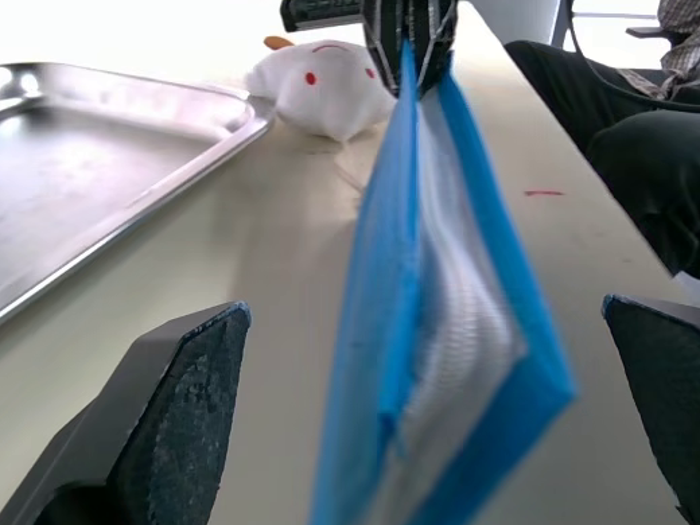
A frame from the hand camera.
Tell me the distance from the viewpoint to the small white plush toy at <317, 86>. (in inches) Round it.
Answer: 11 inches
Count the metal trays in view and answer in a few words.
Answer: One metal tray.
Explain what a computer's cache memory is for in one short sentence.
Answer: Cache memory keeps frequently used data close to the processor so it can be accessed faster.
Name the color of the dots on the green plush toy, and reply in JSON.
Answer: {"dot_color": "red", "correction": "the plush toy is white, not green"}
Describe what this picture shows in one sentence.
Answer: A blue zippered pouch is held up by a dark gripper above a light-colored table, with a metal tray and a white plush toy nearby and a seated person partly visible at the right.
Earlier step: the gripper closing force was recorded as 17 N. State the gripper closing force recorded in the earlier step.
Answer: The recorded gripper closing force was 17 N.
